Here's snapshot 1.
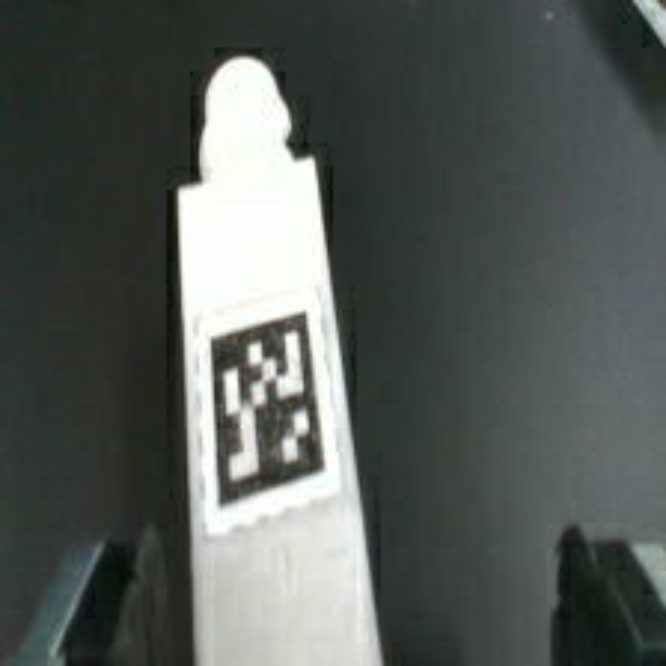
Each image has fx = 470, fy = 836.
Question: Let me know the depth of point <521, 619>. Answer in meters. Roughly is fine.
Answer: Around 0.11 m.

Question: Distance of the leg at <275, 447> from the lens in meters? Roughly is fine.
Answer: 0.09 m or so.

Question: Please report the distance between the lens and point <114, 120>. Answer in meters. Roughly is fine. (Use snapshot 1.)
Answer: Estimated at 0.14 m.

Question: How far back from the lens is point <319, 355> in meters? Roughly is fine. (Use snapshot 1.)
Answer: Looks like 0.09 m.

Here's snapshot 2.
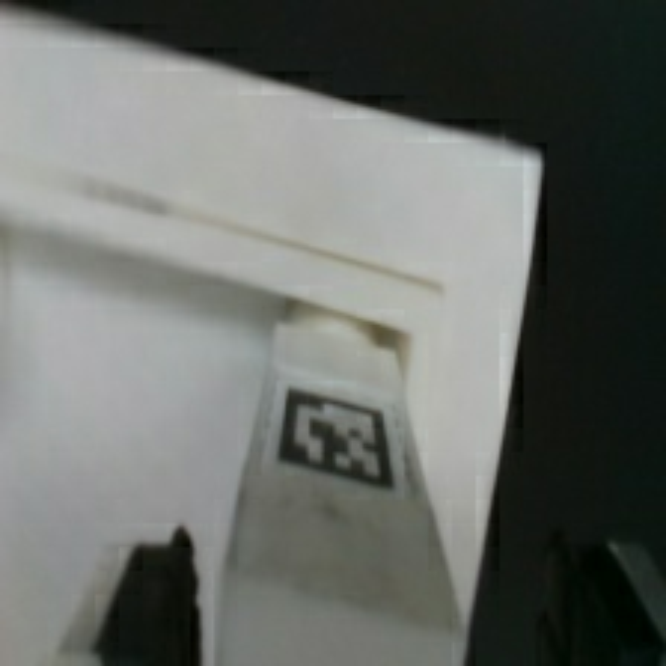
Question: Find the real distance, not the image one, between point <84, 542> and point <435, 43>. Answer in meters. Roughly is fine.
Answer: Close to 0.13 m.

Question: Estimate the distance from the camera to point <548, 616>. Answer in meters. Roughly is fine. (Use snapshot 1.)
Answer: The depth is 0.11 m.

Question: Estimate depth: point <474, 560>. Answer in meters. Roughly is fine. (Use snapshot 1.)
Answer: About 0.11 m from the camera.

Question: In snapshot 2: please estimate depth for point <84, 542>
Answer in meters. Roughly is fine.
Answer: That's 0.14 m.

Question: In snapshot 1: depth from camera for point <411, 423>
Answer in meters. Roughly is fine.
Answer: That's 0.12 m.

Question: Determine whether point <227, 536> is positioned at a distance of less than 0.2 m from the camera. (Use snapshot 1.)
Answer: Yes.

